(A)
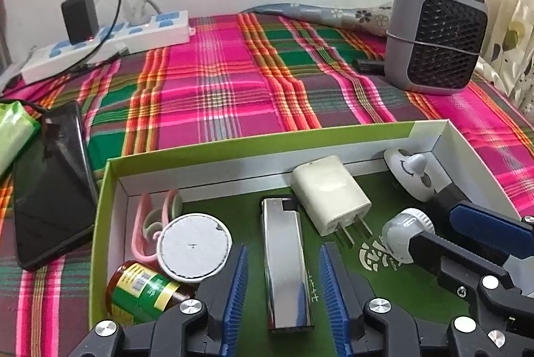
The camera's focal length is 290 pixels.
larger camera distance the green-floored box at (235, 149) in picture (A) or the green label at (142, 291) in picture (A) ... green-floored box
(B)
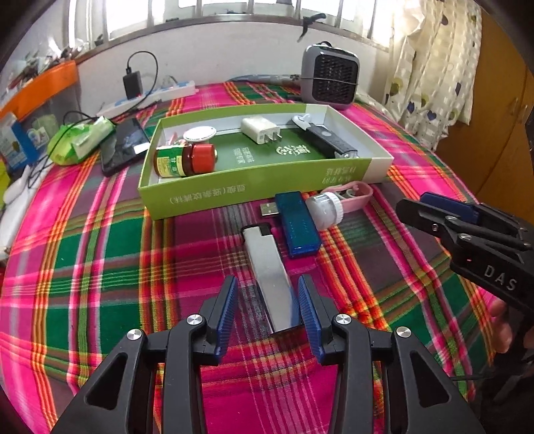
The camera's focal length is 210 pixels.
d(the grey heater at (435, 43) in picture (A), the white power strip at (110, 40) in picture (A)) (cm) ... 37.3
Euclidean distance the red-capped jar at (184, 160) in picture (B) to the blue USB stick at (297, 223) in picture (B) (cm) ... 11.2
